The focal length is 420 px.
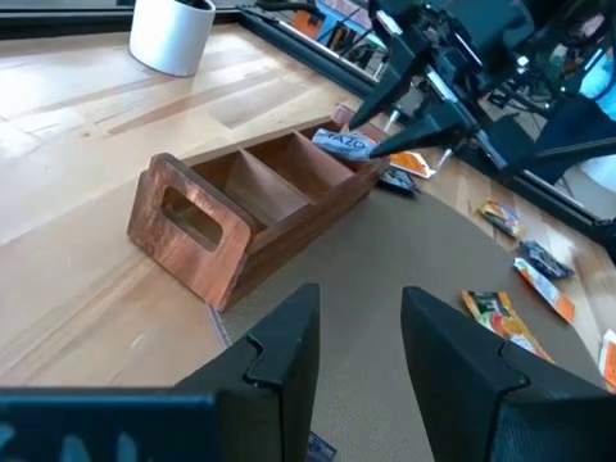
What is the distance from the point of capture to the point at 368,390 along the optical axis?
0.816ft

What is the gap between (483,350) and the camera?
0.227 ft

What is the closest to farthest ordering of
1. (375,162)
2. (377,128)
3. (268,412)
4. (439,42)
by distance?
(268,412), (439,42), (375,162), (377,128)

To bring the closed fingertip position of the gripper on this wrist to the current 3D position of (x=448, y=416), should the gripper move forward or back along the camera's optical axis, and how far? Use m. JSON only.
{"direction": "back", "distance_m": 0.032}

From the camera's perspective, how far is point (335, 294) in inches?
11.82

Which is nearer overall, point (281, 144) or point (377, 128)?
point (281, 144)

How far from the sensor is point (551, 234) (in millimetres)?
602

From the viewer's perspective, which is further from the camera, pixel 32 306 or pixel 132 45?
pixel 132 45

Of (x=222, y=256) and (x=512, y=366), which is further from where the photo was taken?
(x=222, y=256)

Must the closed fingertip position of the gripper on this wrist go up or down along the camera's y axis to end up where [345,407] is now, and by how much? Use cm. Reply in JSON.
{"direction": "down", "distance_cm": 8.0}

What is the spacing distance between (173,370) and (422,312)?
0.526ft

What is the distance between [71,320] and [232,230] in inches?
3.50

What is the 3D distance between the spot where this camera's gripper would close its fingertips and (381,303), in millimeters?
212

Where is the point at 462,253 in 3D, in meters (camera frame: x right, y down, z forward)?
(0.164, 0.024, 0.432)

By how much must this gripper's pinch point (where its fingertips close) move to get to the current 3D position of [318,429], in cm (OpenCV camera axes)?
(-1.0, 8.4, 10.8)

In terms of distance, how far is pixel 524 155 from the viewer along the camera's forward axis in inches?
11.56

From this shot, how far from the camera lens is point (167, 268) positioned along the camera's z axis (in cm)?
25.0

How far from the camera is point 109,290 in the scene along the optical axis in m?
0.228

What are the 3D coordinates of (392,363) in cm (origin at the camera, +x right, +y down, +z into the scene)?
(5.6, 8.8, 27.3)

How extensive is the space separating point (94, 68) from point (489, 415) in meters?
0.440

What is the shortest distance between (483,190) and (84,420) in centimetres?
64.7

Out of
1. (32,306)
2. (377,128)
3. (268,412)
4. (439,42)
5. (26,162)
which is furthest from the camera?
(377,128)

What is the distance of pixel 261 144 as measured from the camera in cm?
31.9

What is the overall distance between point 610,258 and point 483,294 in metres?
0.416

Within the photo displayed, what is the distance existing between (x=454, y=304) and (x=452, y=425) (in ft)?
0.974

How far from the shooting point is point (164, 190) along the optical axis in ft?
0.754

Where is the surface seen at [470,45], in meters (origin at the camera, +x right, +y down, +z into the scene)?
(0.123, -0.141, 0.308)
